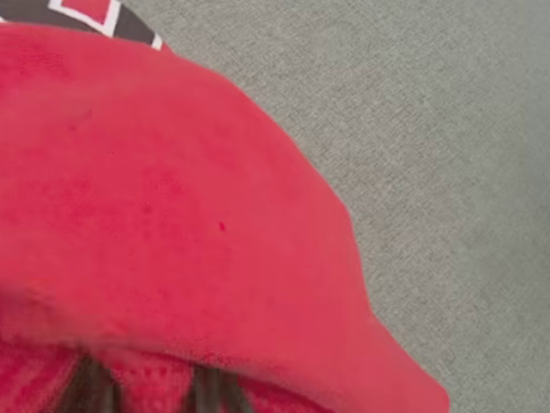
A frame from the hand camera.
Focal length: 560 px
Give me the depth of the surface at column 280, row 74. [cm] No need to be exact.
roughly 27 centimetres
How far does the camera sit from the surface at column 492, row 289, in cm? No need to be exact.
roughly 27 centimetres
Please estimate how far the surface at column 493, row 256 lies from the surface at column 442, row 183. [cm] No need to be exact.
roughly 4 centimetres
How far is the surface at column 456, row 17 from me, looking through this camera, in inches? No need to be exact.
roughly 14 inches
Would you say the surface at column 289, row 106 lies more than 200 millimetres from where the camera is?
yes
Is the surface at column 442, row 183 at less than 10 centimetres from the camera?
no
